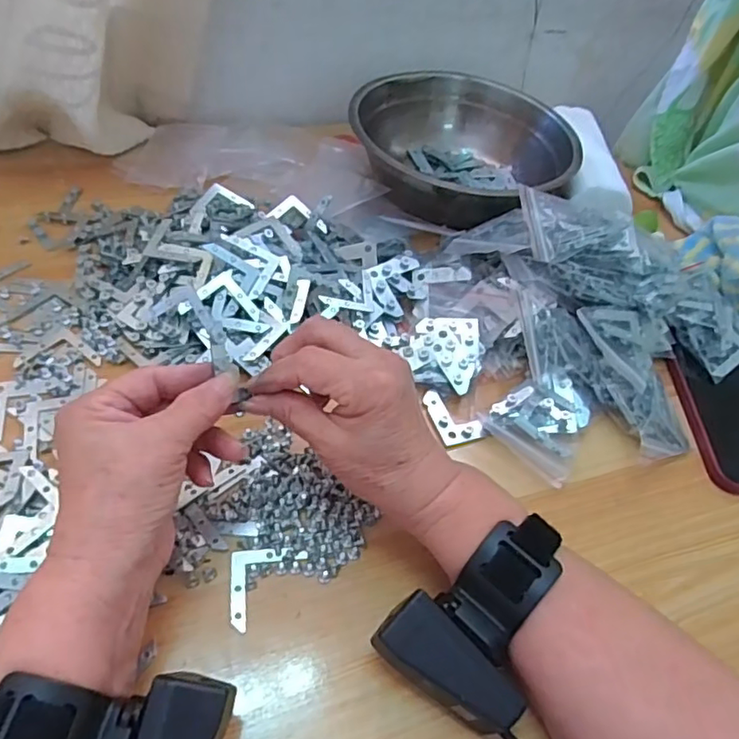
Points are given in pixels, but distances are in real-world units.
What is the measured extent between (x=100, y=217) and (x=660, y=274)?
0.45m

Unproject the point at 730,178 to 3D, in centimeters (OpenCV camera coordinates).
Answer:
(33.9, -17.9, 55.0)

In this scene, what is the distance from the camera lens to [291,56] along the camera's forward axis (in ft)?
1.98

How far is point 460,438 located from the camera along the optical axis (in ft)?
1.29

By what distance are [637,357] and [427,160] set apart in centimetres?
31.5

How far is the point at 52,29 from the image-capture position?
0.42 metres

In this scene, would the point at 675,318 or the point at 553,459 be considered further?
the point at 675,318

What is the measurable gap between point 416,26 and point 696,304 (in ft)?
1.28

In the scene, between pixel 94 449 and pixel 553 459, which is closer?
pixel 94 449

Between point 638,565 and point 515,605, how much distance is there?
13.0cm

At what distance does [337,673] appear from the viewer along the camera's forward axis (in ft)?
0.97

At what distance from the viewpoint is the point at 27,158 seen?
548mm

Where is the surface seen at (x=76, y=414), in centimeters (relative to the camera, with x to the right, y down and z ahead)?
(-13.3, 2.0, 26.5)

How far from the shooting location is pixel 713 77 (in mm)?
570

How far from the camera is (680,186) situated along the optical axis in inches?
23.76

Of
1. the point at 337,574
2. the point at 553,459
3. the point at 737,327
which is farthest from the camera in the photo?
the point at 737,327

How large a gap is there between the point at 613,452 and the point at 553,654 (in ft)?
0.58

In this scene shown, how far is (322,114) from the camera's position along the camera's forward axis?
25.60 inches

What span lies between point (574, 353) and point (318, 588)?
23.6 cm

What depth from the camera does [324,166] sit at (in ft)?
1.90

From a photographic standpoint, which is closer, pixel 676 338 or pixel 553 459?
pixel 553 459

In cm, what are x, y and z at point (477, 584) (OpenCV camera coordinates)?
(5.2, 10.3, 28.0)

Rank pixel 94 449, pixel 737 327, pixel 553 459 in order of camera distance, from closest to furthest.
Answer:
pixel 94 449 < pixel 553 459 < pixel 737 327
